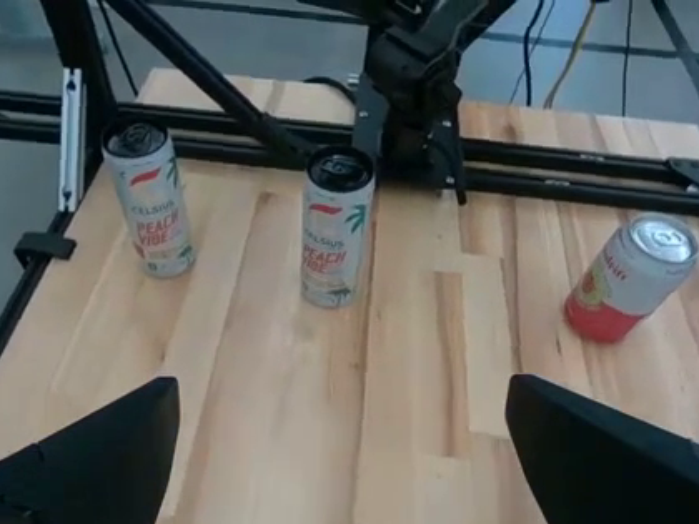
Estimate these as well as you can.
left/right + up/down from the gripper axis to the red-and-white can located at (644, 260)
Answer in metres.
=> right: 0.269 metres, down: 0.064 metres
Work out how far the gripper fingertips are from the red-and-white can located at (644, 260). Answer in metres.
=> 0.423 metres
